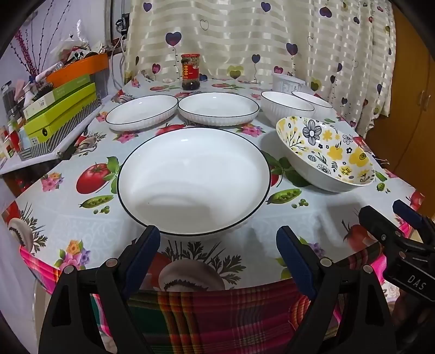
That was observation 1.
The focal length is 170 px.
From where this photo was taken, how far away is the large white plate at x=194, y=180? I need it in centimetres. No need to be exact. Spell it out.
Twenty centimetres.
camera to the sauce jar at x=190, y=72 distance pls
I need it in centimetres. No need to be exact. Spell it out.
Forty-seven centimetres.
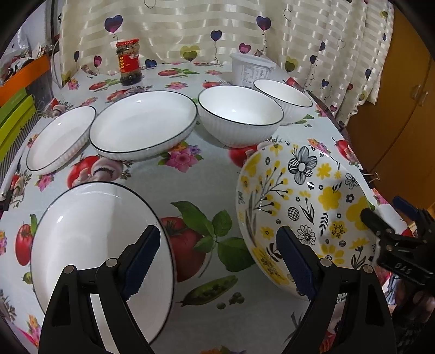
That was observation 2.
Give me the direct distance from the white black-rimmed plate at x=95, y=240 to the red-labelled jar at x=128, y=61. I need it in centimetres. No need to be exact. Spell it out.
Forty-two centimetres.
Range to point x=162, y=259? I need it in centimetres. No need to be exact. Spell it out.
Twelve centimetres.
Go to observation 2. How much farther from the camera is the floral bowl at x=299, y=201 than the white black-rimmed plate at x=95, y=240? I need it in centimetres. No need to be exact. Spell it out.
Five centimetres.
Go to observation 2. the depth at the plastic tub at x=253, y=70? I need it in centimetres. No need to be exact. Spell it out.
Thirty-one centimetres.
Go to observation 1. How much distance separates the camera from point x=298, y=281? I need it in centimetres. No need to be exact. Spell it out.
Seven centimetres.
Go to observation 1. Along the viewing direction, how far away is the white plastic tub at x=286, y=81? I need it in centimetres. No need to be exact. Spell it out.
Forty-one centimetres.
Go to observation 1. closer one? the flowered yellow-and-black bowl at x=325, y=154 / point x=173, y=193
Point x=173, y=193.
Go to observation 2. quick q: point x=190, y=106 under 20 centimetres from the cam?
No.
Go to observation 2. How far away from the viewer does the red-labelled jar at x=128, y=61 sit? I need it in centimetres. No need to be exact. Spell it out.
Thirty centimetres.
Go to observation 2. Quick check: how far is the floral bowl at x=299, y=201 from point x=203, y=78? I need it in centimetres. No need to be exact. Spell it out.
Forty centimetres.
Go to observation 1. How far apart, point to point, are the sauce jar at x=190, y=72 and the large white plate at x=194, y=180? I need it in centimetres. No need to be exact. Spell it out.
Forty-five centimetres.
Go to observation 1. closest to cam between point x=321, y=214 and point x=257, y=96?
Point x=321, y=214.
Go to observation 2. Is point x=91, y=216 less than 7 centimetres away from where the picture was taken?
No.
